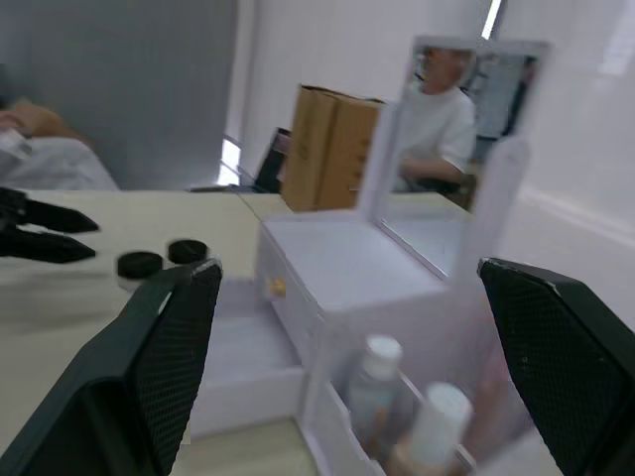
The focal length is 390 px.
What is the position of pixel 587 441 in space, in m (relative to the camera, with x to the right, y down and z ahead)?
(0.046, 0.035, 0.065)

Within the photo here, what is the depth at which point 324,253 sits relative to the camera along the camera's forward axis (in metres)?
0.346

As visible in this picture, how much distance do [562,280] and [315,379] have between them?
0.772ft

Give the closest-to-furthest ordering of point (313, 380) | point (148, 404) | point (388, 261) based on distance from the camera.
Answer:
point (148, 404) < point (313, 380) < point (388, 261)

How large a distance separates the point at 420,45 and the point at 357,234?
0.184 m

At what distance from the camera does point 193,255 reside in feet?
1.575

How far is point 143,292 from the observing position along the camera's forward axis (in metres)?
0.072

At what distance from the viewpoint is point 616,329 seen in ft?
0.213

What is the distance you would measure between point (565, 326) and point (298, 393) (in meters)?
0.268

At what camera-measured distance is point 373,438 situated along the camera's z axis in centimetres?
26.4

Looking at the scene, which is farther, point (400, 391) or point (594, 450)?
point (400, 391)

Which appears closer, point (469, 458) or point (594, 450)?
point (594, 450)

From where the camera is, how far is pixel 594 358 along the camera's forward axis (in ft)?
0.207

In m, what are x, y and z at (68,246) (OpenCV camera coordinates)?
(-0.244, 0.011, 0.377)

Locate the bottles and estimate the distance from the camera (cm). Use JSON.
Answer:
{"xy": [373, 399], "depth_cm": 25.8}

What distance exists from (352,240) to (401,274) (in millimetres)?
69

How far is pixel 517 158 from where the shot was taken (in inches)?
10.88

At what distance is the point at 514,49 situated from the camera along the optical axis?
26.0 cm
